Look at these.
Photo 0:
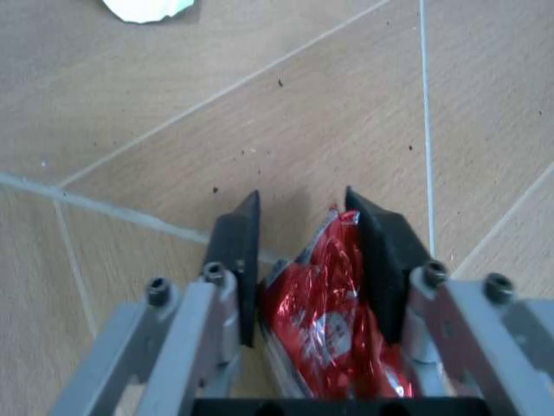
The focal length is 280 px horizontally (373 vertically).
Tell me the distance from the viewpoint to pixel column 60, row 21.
18.8 centimetres
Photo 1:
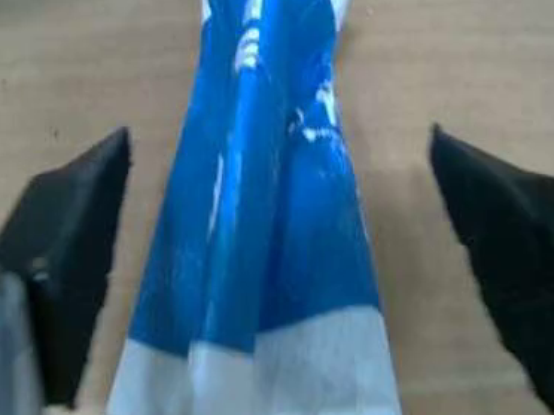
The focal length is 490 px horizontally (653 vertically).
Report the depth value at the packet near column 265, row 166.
11.0 centimetres
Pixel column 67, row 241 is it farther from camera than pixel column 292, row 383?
no
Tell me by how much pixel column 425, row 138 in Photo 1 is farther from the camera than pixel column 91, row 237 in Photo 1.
6.9 centimetres
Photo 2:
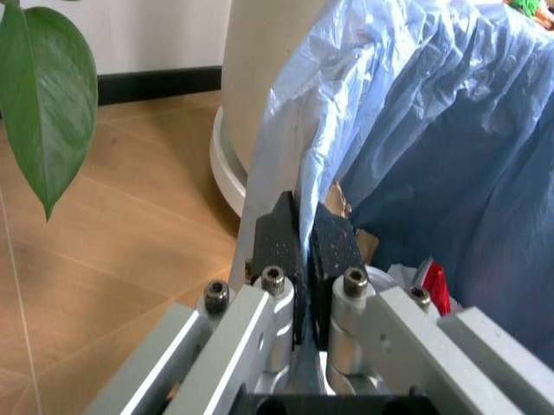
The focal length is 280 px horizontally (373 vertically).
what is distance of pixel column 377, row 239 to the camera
26.2 centimetres
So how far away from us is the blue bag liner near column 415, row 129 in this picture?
18.8 centimetres
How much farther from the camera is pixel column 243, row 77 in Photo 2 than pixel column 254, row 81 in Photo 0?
25.2 centimetres
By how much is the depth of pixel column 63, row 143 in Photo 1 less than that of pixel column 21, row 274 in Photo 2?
26.1 centimetres
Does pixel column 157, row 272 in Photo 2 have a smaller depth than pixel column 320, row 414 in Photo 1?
no
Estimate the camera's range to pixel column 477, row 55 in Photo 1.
18.4 centimetres
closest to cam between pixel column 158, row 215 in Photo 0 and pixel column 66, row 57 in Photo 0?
pixel column 158, row 215 in Photo 0
